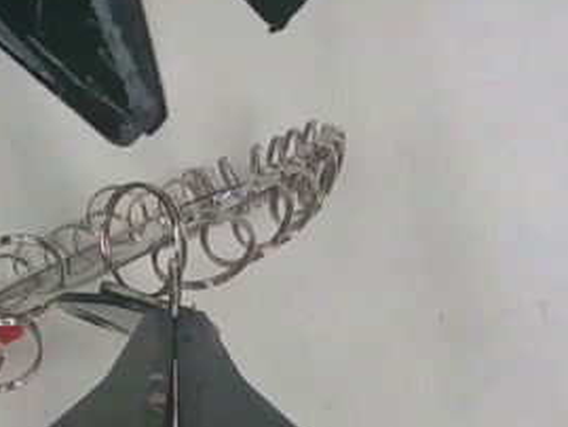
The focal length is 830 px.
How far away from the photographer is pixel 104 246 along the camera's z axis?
28.2 cm

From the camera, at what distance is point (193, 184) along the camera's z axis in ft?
0.987

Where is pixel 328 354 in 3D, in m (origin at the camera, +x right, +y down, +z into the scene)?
(0.016, 0.052, 0.310)

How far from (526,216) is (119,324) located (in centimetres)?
16.9

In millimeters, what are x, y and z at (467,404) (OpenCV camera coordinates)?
(69, 73, 322)

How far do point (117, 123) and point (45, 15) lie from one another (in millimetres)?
18

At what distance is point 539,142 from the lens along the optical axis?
0.351m

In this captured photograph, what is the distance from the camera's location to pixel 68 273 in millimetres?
282

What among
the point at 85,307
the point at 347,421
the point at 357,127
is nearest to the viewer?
the point at 85,307

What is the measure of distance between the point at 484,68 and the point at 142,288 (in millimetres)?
168

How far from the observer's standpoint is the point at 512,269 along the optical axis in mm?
337

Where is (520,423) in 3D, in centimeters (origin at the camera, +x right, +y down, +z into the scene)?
(9.0, 8.1, 32.6)

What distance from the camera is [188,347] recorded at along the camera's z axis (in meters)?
0.122

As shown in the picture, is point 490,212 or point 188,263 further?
point 490,212

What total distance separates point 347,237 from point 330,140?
0.038 metres

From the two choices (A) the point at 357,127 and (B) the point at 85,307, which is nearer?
(B) the point at 85,307

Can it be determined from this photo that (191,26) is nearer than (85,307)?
No

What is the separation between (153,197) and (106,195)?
0.056 feet

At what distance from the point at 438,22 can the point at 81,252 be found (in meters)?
0.174

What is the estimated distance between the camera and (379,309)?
319 mm

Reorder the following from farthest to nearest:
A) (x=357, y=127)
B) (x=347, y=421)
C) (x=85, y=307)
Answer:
(x=357, y=127) > (x=347, y=421) > (x=85, y=307)

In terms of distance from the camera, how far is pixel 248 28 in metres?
0.325

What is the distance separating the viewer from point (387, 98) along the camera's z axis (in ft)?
1.103
